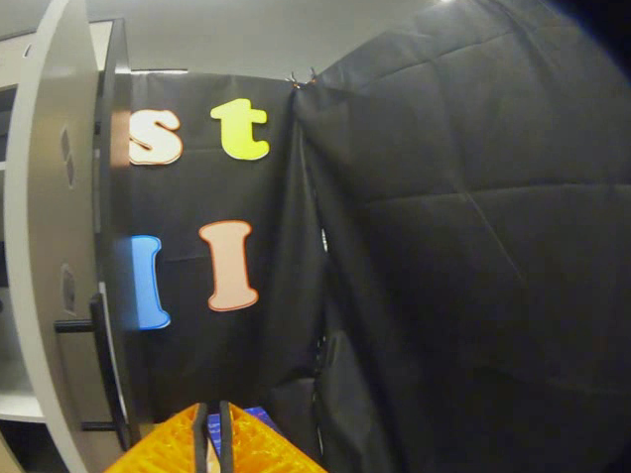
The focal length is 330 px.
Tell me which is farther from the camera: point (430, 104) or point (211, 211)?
point (211, 211)

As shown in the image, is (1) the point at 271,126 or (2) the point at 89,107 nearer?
(2) the point at 89,107

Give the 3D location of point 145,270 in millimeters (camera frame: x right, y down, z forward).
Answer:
(-462, 101, 779)

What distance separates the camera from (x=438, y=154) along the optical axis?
646 mm

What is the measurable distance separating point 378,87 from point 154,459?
928mm

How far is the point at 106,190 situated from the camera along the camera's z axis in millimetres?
325

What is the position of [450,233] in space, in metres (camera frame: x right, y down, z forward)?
(0.289, -0.014, 0.633)

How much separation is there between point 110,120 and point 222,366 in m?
0.92

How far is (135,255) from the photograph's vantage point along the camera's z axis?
767mm

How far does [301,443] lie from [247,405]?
298 millimetres

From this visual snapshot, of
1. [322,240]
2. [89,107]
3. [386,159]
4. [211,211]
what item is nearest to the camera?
[89,107]

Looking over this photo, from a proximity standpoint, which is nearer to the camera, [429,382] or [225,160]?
[429,382]

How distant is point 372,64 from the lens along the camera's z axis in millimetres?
790

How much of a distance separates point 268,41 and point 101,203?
1256mm

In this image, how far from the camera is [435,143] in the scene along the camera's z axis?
0.65 meters

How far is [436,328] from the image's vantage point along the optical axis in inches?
26.52

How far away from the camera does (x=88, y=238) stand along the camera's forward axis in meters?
0.29

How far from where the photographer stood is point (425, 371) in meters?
0.70

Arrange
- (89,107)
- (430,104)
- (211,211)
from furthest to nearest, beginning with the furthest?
1. (211,211)
2. (430,104)
3. (89,107)

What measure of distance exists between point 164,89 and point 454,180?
93.4 centimetres

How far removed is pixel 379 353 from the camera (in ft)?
2.75

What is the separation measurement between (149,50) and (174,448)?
133.0 cm

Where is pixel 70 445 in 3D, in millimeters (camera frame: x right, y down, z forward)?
(-153, 163, 123)
